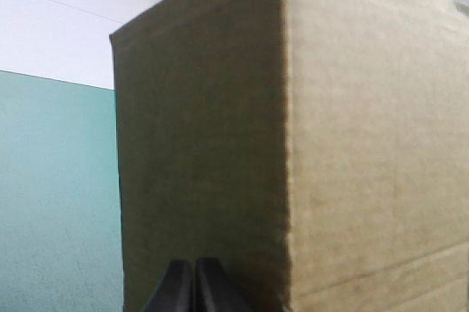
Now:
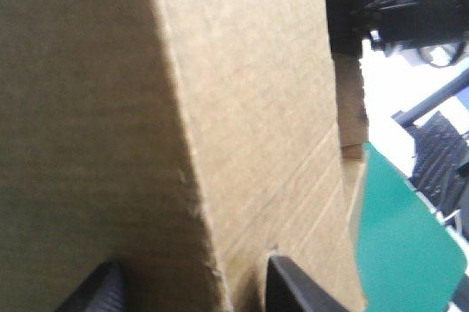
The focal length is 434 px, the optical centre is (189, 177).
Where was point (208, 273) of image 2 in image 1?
moved
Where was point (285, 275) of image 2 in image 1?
on the gripper
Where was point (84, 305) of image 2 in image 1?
on the gripper
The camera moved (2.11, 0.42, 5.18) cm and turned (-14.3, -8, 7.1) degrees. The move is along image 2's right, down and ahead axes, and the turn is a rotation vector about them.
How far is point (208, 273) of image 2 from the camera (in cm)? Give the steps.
Match in image 1: it moved, so can't triangulate
Depth ≈ 10.4 cm
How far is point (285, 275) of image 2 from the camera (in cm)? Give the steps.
Match in image 1: it moves with the camera, so can't triangulate
Depth ≈ 10.3 cm
